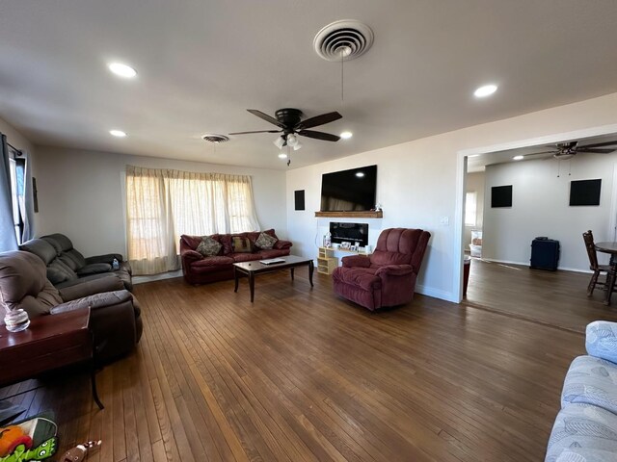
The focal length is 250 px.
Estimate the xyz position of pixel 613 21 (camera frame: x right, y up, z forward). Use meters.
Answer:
(1.85, 1.27, 1.50)

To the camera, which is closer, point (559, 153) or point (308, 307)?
point (308, 307)

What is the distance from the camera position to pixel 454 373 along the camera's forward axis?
2.11 meters

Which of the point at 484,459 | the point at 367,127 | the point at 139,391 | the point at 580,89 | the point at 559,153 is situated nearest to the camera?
the point at 484,459

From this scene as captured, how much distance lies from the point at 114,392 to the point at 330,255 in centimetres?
436

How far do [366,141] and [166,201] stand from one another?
4.16 meters

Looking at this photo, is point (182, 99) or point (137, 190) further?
point (137, 190)

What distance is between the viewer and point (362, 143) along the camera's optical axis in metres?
4.26

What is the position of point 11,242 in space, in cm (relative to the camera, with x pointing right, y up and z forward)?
(-297, -11, 247)

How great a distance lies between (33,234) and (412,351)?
4786 mm

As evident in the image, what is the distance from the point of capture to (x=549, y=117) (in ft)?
9.24

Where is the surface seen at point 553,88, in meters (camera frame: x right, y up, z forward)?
(2.29, 1.34, 2.31)

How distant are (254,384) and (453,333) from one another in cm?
221

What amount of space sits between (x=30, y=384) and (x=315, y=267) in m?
4.85

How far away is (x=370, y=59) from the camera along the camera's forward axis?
6.03 ft

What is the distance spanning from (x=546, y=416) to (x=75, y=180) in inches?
263

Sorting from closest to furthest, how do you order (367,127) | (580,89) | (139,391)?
(139,391), (580,89), (367,127)

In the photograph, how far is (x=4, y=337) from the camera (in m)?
1.54

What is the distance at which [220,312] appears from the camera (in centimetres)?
347

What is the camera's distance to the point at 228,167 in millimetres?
5969

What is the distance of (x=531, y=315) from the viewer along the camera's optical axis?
3.20m

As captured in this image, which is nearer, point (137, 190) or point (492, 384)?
point (492, 384)

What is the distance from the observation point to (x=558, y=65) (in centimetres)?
196
